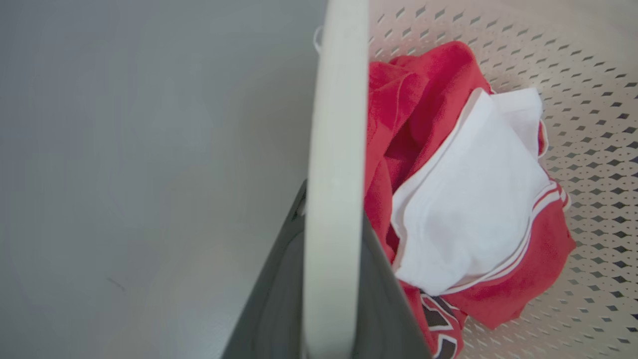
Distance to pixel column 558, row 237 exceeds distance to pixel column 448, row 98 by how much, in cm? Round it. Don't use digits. five centimetres
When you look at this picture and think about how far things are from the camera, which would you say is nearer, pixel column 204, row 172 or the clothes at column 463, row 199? the clothes at column 463, row 199
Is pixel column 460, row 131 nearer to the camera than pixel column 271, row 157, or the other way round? pixel column 460, row 131
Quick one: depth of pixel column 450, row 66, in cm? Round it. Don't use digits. thirteen centimetres
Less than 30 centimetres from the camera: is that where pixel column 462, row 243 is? yes
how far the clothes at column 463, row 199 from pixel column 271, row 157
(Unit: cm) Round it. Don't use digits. fourteen centimetres
